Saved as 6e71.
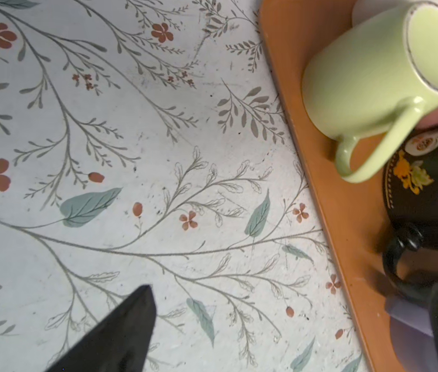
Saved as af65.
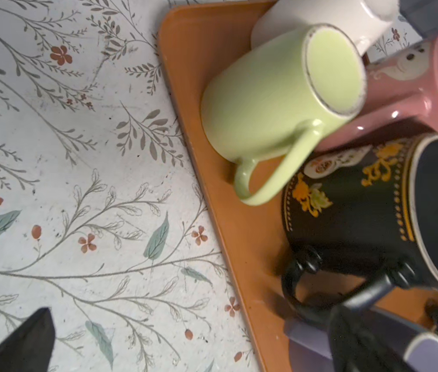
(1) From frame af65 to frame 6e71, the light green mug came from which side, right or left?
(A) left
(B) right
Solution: (A) left
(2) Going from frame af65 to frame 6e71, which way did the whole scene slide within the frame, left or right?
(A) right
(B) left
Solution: (A) right
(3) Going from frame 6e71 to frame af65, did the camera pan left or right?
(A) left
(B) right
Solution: (B) right
